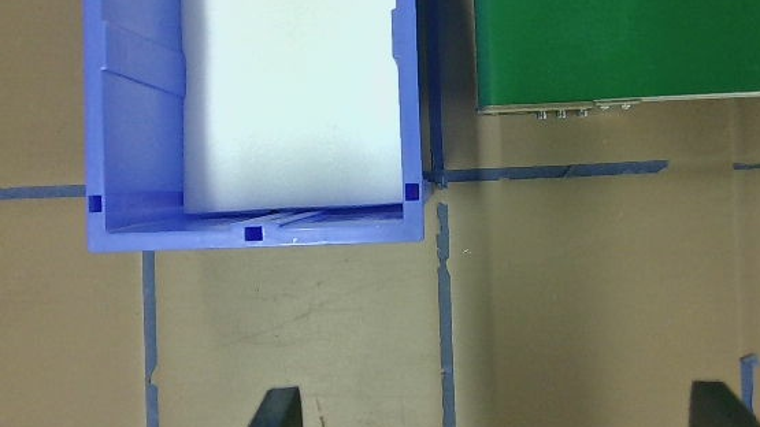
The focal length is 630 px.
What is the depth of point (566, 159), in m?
0.51
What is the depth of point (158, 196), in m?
0.46
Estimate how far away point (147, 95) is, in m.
0.45
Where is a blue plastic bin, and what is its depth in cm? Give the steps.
Position in the image: (134, 62)
Edges: (85, 47), (415, 39)
Size in pixels = √((415 − 85)² + (47 − 39)²) = 330 px
True size ≈ 21.2 cm
Distance = focal length × true size ÷ size in pixels = 630 × 21.2 ÷ 330 = 40.5 cm
